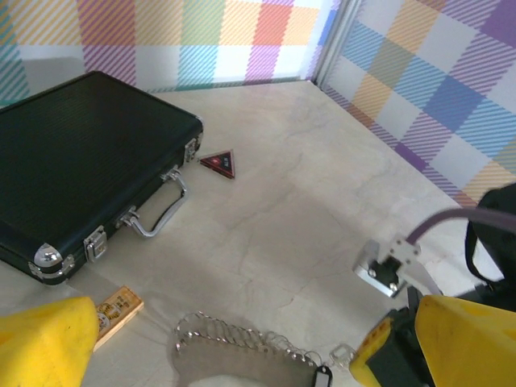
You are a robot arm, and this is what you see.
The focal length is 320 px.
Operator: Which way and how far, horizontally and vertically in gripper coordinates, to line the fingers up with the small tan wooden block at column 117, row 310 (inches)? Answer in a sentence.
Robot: To center the small tan wooden block at column 117, row 310 on the tool axis, the gripper moves 5.3 inches left and 6.5 inches down.
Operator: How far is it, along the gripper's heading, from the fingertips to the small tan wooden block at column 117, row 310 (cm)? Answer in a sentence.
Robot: In the pointing direction, the distance still to close between the jaws and the small tan wooden block at column 117, row 310 is 16.1 centimeters.
